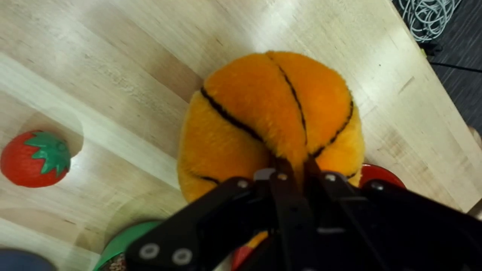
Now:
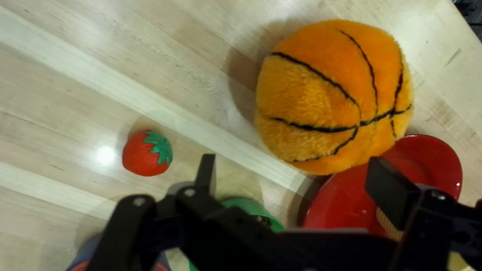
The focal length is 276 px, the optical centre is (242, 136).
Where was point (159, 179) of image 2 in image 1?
[60, 192]
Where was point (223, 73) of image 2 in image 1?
[145, 73]
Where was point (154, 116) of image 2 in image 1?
[54, 114]
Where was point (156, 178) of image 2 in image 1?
[54, 191]
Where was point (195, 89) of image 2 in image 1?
[109, 87]
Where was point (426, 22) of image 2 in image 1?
[379, 44]
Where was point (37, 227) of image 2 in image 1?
out of view
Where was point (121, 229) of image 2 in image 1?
on the gripper
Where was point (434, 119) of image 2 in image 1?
[385, 148]
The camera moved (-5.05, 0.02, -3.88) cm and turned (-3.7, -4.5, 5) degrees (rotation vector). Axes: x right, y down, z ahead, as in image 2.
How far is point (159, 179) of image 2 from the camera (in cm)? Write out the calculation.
In image 1: (60, 192)
Lens distortion: small
With the camera's turn undone = (60, 192) rotated by (3.7, 4.5, -5) degrees = (96, 185)
Disparity in x = 96 - 159 = -63 px
Pixels from centre = 96 - 242 = -146 px
Depth = (focal length × move right - pixels from centre × move ahead) / disparity = (276 × (-5.05) - (-146) × (-3.88)) / (-63) = (-1393.8 - 566.48) / (-63) = -1960.28 / (-63) = 31.1 cm
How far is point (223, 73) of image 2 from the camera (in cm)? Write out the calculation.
In image 1: (145, 73)
Lens distortion: small
With the camera's turn undone = (145, 73) rotated by (3.7, 4.5, -5) degrees = (162, 64)
Disparity in x = 162 - 223 = -61 px
Pixels from centre = 162 - 242 = -80 px
Depth = (focal length × move right - pixels from centre × move ahead) / disparity = (276 × (-5.05) - (-80) × (-3.88)) / (-61) = (-1393.8 - 310.4) / (-61) = -1704.2 / (-61) = 27.9 cm
